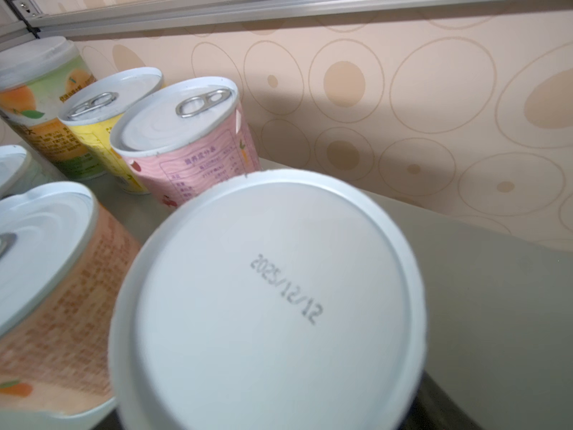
How far to go forward till I'm level with the pale-lidded can at (182, 139)?
Answer:
Around 5.4 centimeters.
what sideways move puts the gripper in line with the pale-lidded can at (182, 139)?
Answer:
4.7 centimeters left.
